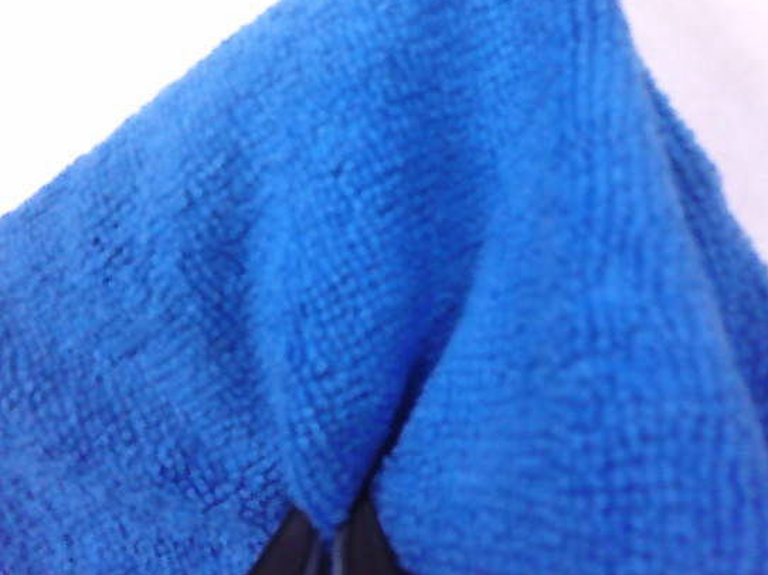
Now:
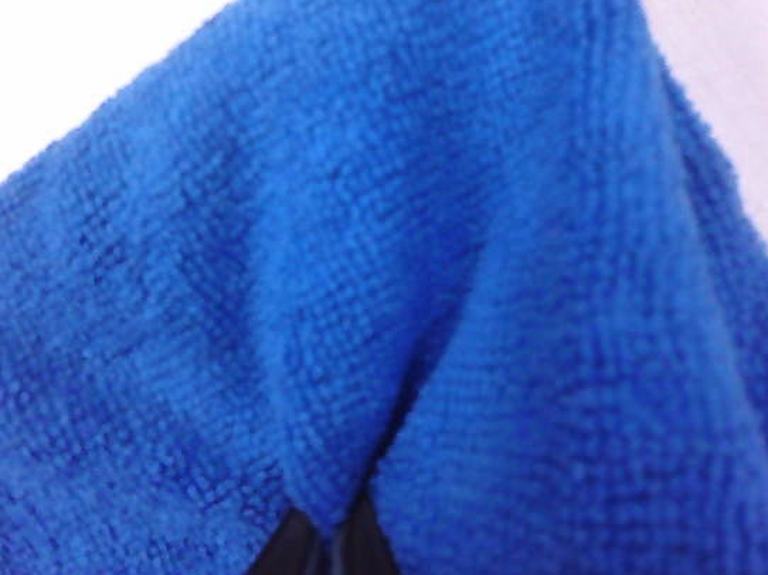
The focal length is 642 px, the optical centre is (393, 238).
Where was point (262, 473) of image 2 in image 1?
moved
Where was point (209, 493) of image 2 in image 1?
moved
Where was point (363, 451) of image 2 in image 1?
moved
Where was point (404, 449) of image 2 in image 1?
moved
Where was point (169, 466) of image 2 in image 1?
moved
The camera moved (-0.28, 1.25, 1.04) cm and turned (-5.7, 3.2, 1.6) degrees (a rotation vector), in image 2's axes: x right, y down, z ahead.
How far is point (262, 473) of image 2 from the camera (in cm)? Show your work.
Match in image 1: it moved, so can't triangulate
Estimated depth ~ 9.2 cm
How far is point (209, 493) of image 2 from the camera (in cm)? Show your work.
Match in image 1: it moved, so can't triangulate
Estimated depth ~ 9.4 cm
